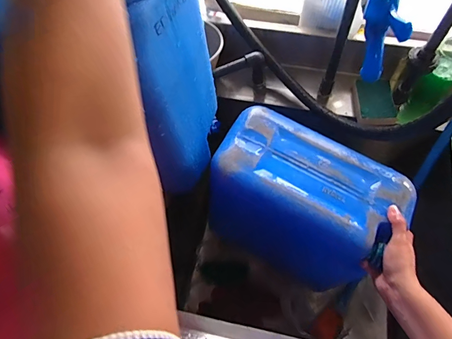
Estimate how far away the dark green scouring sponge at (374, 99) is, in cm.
71.4
